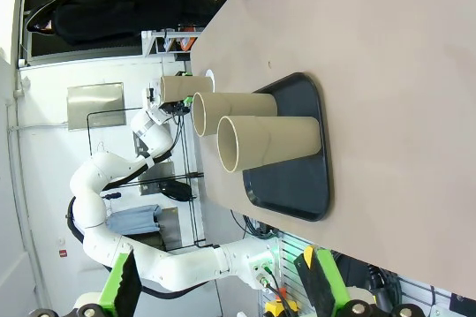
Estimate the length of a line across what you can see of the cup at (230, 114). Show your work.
Real size ≈ 16.8 cm
Edge pixels: (192, 114), (275, 114)
Apparent size = 275 - 192 = 83 px
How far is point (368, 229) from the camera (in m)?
0.428
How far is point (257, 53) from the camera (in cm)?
67.6
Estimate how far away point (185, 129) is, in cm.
446.9
